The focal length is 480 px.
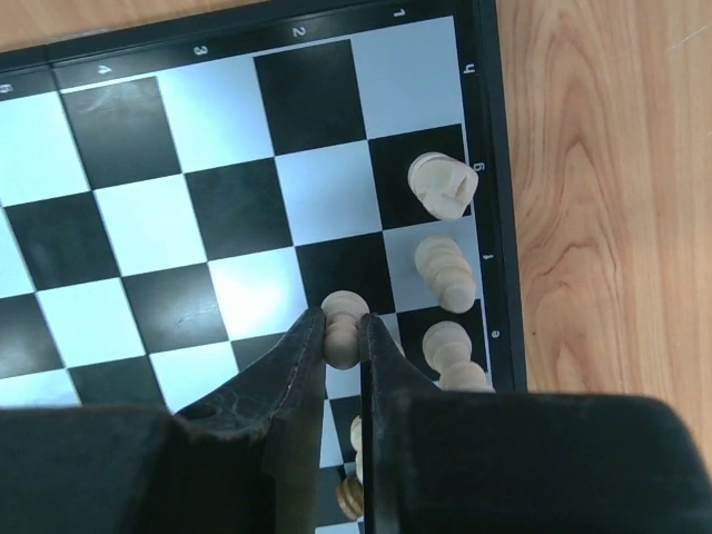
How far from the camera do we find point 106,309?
0.18 meters

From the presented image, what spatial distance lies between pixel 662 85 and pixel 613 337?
10.1cm

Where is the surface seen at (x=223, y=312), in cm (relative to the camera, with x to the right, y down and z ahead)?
(-4.9, 1.7, 17.7)

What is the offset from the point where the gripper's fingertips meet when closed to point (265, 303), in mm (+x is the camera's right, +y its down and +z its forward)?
(-29, -4, 27)

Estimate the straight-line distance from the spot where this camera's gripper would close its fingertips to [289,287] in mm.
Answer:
33

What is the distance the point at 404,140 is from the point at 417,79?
20 millimetres

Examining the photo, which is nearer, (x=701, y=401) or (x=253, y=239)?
(x=253, y=239)

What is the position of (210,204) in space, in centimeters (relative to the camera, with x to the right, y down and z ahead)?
(-5.0, -2.2, 16.5)

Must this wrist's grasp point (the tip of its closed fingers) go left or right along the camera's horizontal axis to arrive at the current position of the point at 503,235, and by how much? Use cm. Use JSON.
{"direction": "right", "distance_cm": 5.6}

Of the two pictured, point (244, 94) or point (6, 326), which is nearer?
point (244, 94)

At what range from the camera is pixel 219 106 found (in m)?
0.15

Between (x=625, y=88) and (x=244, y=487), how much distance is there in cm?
18.4

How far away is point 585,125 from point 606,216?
0.04 m

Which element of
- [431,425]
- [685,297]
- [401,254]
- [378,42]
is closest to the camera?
[431,425]

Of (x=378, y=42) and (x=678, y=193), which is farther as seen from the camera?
(x=678, y=193)

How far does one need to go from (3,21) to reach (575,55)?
0.648 ft

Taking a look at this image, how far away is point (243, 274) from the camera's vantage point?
173 millimetres

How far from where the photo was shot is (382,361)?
9.9 centimetres

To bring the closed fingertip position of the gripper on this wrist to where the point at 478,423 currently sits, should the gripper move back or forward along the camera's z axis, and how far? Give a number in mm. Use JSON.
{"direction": "back", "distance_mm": 117}

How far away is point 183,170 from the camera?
0.530 ft

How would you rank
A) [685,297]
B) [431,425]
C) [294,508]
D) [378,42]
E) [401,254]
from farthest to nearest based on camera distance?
1. [685,297]
2. [401,254]
3. [378,42]
4. [294,508]
5. [431,425]

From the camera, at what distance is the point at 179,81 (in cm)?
15.3

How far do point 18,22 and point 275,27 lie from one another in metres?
0.09

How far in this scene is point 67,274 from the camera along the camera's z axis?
172 millimetres

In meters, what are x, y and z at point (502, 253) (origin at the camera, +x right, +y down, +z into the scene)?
(0.053, -0.005, 0.172)

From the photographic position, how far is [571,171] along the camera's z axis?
0.18 m

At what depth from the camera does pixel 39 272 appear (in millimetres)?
172
